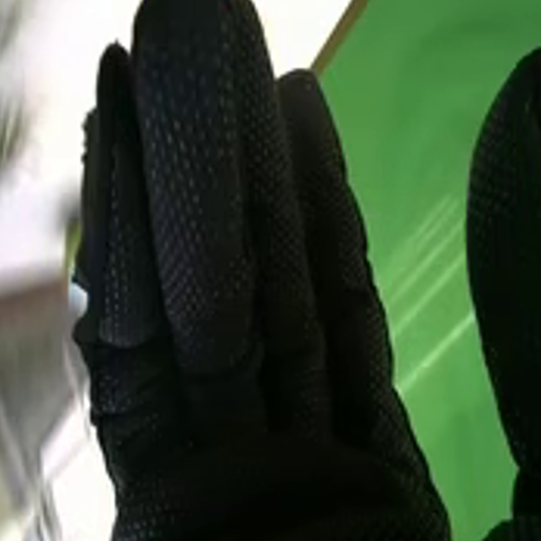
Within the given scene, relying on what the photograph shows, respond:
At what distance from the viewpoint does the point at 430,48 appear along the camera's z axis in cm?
115.8

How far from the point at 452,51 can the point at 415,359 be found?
1.995 feet

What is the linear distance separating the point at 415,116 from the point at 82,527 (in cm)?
273.4

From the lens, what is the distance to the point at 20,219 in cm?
24.3

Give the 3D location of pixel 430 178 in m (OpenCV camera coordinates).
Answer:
(0.552, -0.178, 1.206)

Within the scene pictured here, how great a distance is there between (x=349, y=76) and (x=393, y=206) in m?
0.31

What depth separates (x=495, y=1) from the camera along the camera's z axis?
42.04 inches

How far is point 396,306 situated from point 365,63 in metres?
0.50

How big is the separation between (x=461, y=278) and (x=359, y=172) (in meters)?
0.41

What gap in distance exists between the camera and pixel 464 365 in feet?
4.05

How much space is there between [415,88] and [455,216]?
0.922ft

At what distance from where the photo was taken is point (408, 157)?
48.12 inches

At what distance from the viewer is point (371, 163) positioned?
126.3 cm

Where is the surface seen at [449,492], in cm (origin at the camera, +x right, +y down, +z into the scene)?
(66.1, 46.3, 129.5)

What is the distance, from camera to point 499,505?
4.078 feet

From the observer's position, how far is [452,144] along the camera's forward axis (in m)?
1.17

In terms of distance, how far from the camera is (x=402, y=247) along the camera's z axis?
1.26 meters

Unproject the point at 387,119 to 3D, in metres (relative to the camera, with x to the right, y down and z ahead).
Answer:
(0.410, -0.299, 1.231)
